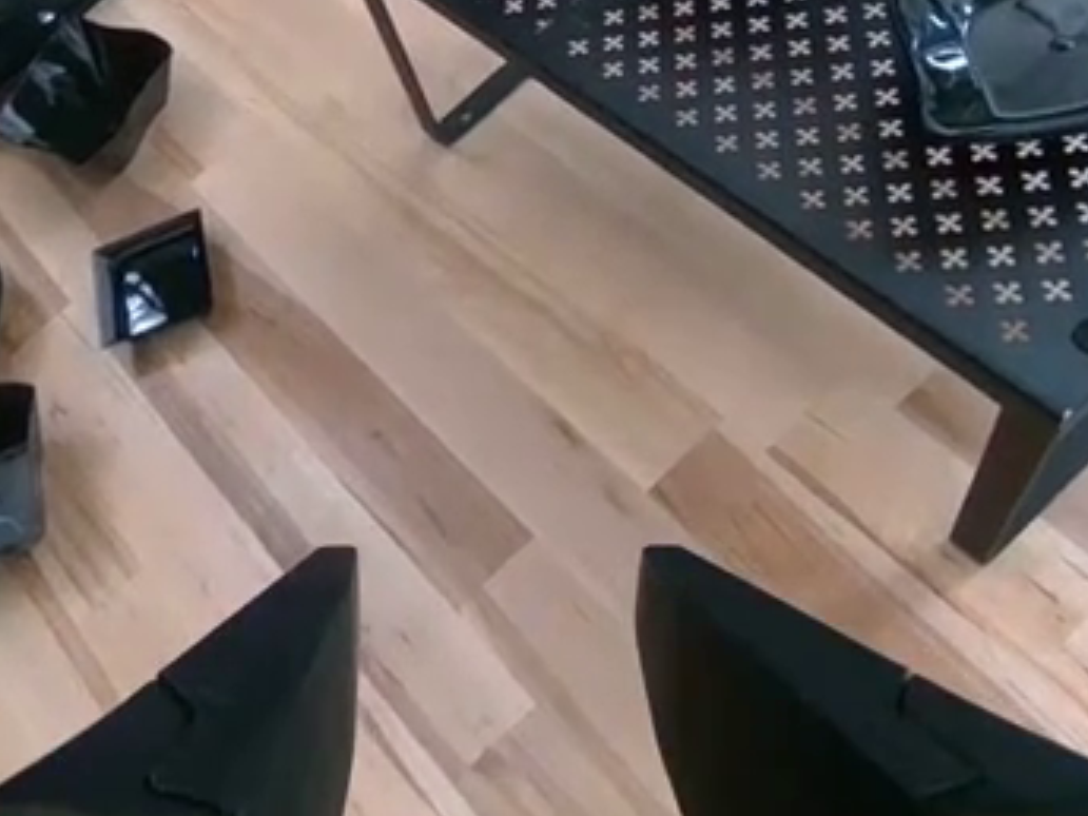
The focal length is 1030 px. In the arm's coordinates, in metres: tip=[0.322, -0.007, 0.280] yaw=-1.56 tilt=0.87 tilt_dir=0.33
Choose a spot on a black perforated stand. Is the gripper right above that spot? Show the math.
Black perforated stand: at (1067, 254)
Spot straight below the gripper: (742, 810)
Error right in the picture ≈ 0.108 m
Error up in the picture ≈ 0.121 m
Picture right, in the arm's axes = (cos(yaw), sin(yaw)) = (cos(-1.56), sin(-1.56)) = (0.011, -1.000)
Picture up, in the arm's axes = (-sin(yaw), cos(yaw)) = (1.000, 0.011)
Move = error right · picture right + error up · picture up = 0.108 · (0.011, -1.000) + 0.121 · (1.000, 0.011) = (0.122, -0.107) m
Goal = tip + move = (0.322, -0.007) + (0.122, -0.107) = (0.444, -0.114) m
Distance to move = √(0.122² + (-0.107)²) = 0.162 m
Lined up (within 0.02 m)? 0.162 ≥ 0.02, so no
